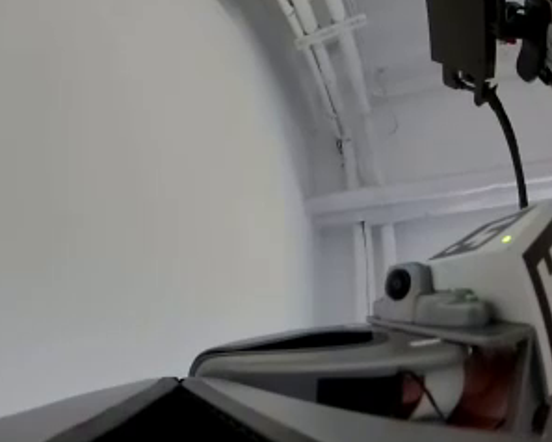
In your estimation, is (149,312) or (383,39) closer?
(149,312)

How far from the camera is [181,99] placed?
81.0 cm

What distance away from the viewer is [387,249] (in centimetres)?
212.5

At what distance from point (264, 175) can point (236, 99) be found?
0.378 m

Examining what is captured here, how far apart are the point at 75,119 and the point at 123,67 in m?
0.235

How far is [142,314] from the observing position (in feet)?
1.861

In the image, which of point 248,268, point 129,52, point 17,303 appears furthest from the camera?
point 248,268

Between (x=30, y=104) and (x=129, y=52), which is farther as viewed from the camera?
(x=129, y=52)

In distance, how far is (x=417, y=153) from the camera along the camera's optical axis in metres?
2.308

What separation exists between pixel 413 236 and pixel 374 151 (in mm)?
689

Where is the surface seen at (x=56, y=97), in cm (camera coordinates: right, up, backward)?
(-40.5, 25.7, -40.8)

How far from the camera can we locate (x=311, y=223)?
7.001ft

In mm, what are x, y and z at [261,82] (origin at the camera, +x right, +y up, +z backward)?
(-49, 785, -1550)

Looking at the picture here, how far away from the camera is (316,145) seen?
250.2 centimetres

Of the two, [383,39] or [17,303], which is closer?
[17,303]

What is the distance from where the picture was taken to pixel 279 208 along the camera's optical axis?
1522 millimetres

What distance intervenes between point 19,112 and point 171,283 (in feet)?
1.737

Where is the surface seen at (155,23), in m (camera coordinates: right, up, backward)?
(-0.333, 0.643, -0.733)

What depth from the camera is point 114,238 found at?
518mm

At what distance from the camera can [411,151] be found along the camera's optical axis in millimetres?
2322

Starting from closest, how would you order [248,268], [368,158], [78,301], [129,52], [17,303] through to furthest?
1. [17,303]
2. [78,301]
3. [129,52]
4. [248,268]
5. [368,158]

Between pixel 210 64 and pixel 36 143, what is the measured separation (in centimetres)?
84.8

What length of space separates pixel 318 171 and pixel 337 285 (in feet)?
3.012
